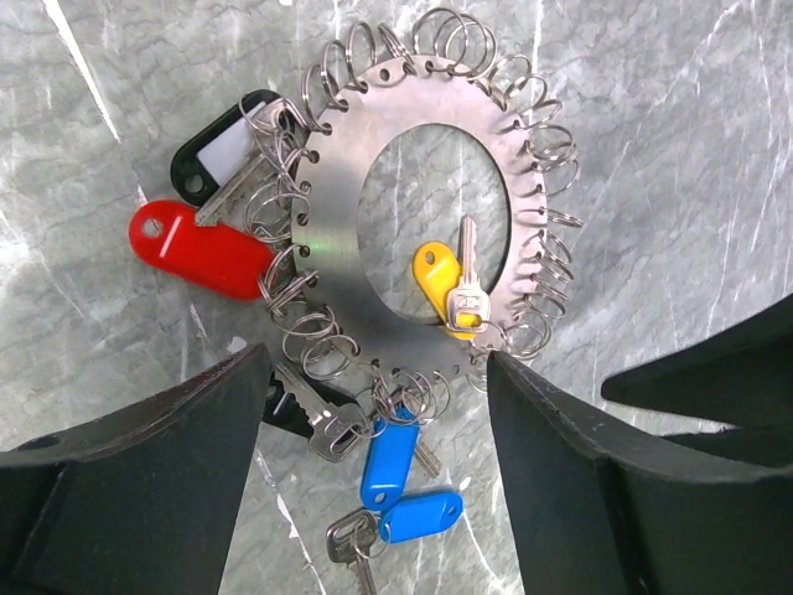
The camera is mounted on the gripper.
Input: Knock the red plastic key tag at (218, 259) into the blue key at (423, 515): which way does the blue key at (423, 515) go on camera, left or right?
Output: right
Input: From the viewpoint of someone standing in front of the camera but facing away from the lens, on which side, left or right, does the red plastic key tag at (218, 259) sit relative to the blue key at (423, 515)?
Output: left
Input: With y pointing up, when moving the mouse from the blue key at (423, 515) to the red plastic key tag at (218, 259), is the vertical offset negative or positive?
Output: positive
